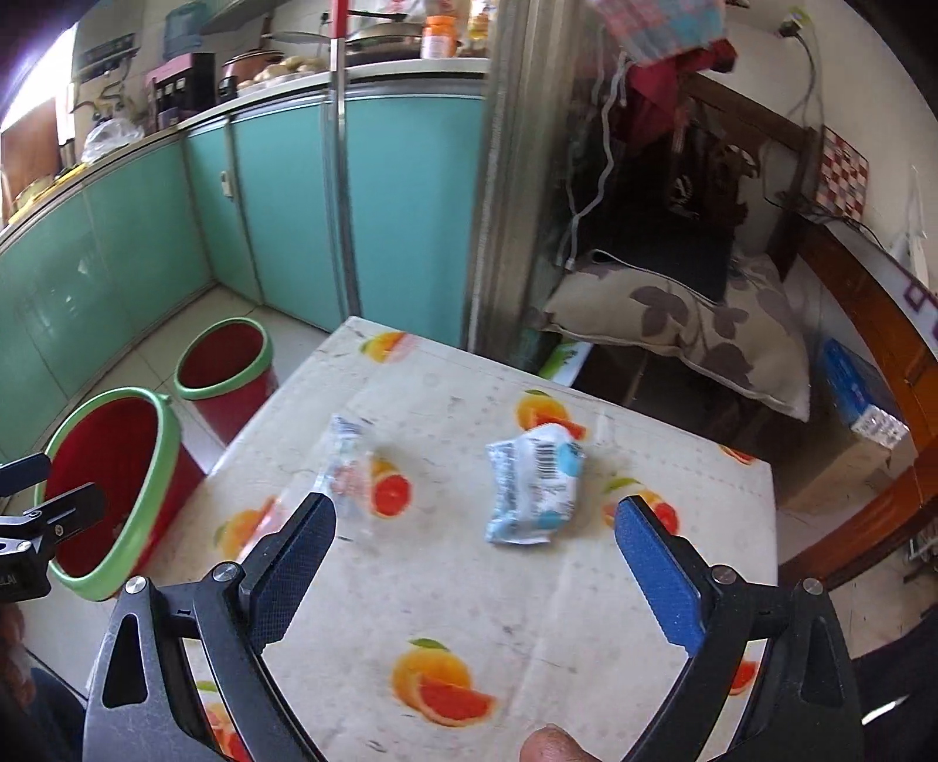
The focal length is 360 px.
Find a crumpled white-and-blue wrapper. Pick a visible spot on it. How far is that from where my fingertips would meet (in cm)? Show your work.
Where the fingertips would meet: at (472, 494), depth ~ 12.9 cm
Crumpled white-and-blue wrapper: at (537, 482), depth ~ 26.5 cm
Ahead = object depth - fingertip depth = 26.5 - 12.9 = 13.6 cm
Right of the fingertips ~ 5.0 cm
Down from the fingertips ~ 3.0 cm
Total distance = sqrt(ahead**2 + right**2 + down**2) = sqrt(13.6**2 + 5.0**2 + 3.0**2) = 14.8 cm
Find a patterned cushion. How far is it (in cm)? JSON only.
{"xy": [685, 323], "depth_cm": 48.0}
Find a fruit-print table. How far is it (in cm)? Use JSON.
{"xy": [528, 598], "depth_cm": 22.8}
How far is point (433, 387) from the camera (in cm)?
35.3
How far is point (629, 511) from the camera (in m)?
0.10
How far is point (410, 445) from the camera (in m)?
0.31
